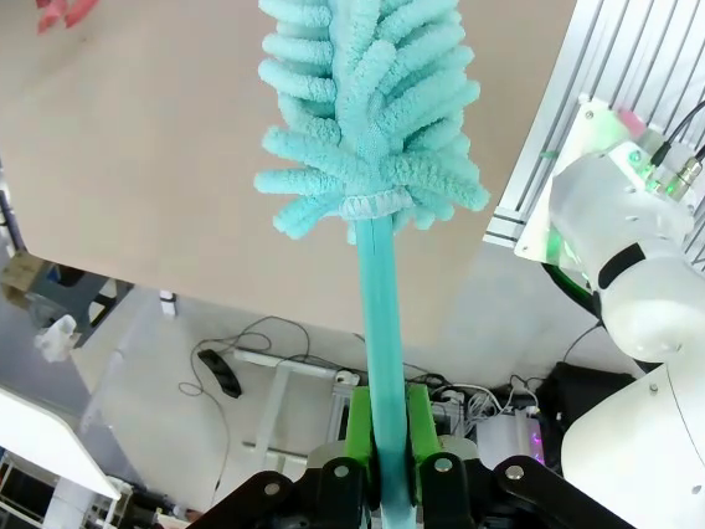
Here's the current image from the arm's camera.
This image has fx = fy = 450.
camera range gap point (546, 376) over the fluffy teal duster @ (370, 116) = 1.76 m
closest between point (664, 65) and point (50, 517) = point (664, 65)
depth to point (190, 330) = 2.01 m
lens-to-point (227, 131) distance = 0.40 m
